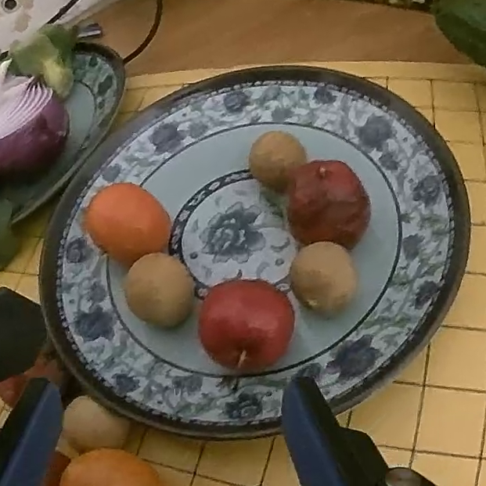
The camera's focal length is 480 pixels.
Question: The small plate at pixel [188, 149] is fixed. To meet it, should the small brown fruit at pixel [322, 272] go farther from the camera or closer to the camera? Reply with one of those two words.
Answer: farther

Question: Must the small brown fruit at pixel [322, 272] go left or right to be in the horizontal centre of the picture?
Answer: left

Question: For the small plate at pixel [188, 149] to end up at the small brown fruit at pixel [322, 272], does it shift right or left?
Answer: right

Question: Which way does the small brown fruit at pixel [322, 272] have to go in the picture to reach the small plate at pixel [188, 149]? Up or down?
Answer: up

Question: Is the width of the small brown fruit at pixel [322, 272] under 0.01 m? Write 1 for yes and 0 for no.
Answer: 0

